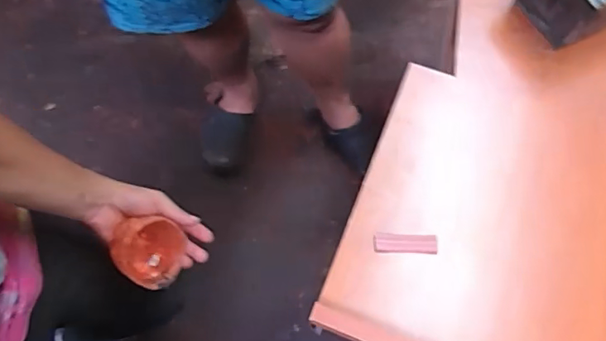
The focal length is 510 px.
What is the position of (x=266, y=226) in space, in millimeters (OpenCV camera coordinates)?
(-94, 146, 1330)

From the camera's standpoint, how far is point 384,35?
1.591 m

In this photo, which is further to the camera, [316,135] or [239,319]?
[316,135]

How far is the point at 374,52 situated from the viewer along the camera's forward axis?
1.578m

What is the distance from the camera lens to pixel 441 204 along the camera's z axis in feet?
2.056

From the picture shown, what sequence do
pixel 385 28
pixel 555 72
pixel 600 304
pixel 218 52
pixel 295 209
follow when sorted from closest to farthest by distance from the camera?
pixel 600 304
pixel 555 72
pixel 218 52
pixel 295 209
pixel 385 28

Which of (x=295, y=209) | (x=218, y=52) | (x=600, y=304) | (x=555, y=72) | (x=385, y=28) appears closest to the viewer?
(x=600, y=304)

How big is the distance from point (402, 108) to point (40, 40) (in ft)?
4.584

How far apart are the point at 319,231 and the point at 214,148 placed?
14.61 inches

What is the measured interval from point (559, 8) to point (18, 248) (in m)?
0.772

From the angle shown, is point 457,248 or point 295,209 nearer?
point 457,248

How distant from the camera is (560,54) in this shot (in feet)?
2.394

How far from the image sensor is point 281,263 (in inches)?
50.39

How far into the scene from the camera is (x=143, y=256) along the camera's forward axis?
64.8 centimetres

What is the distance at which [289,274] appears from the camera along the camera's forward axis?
1.266 metres

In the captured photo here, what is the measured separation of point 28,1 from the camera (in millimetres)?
1691

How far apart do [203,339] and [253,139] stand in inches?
21.39

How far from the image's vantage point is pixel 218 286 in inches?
49.60

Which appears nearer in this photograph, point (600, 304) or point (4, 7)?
point (600, 304)

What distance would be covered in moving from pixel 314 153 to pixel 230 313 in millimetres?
469

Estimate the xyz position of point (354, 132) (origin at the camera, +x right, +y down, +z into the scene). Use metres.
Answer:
(0.139, -0.101, 1.367)

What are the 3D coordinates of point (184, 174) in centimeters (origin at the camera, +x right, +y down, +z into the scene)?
(-32.3, 1.0, 138.3)

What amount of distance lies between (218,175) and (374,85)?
0.554 meters
